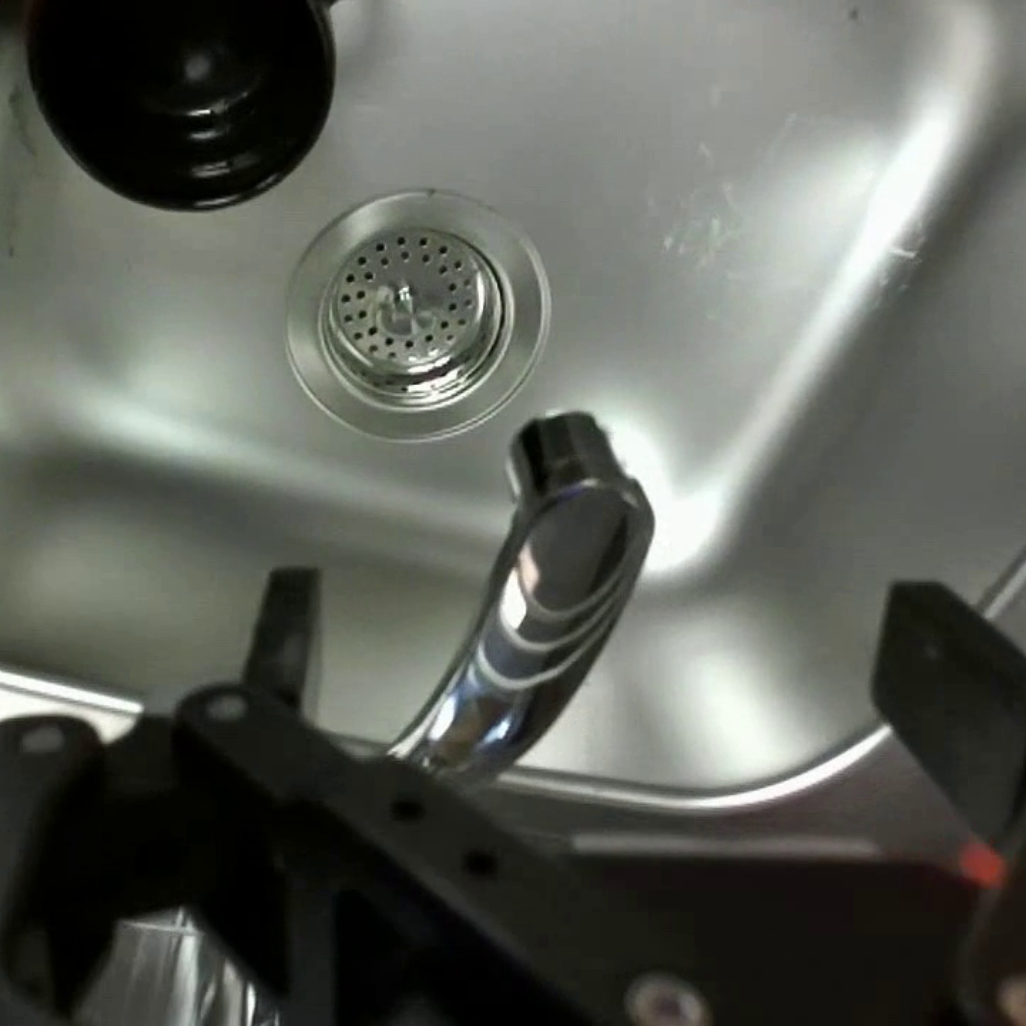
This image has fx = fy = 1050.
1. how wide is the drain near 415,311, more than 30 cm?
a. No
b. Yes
a. No
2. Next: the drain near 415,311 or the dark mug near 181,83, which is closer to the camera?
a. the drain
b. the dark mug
b. the dark mug
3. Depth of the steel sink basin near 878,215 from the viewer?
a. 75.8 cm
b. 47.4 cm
b. 47.4 cm
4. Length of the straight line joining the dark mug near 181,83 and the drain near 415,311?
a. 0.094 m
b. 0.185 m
b. 0.185 m
